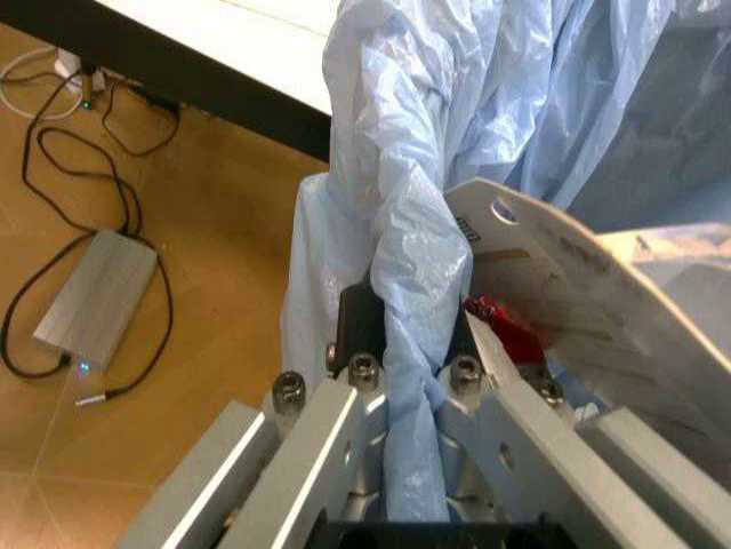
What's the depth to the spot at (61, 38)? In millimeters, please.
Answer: Approximately 230 millimeters
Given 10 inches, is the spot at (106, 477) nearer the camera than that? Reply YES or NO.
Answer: NO
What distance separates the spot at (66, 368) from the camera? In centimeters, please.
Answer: Approximately 77 centimeters
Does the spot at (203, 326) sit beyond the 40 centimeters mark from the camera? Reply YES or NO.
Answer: YES
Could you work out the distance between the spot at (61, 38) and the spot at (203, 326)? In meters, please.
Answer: Approximately 0.77 meters
